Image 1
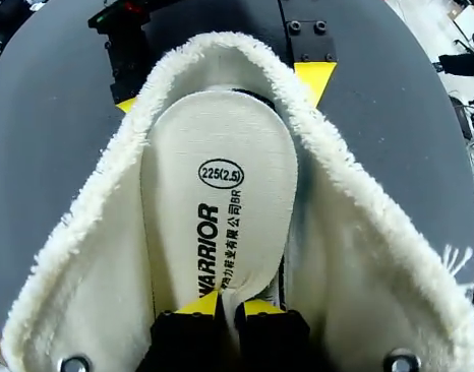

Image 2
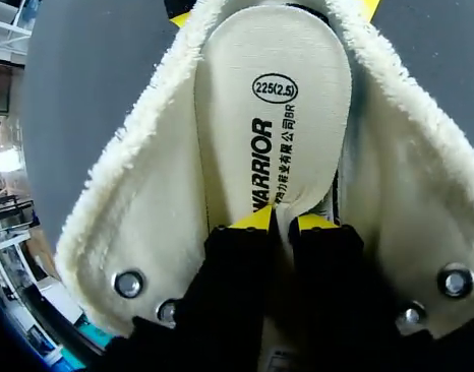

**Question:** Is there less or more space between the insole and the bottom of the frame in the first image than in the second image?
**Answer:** less

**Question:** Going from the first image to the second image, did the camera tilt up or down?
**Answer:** down

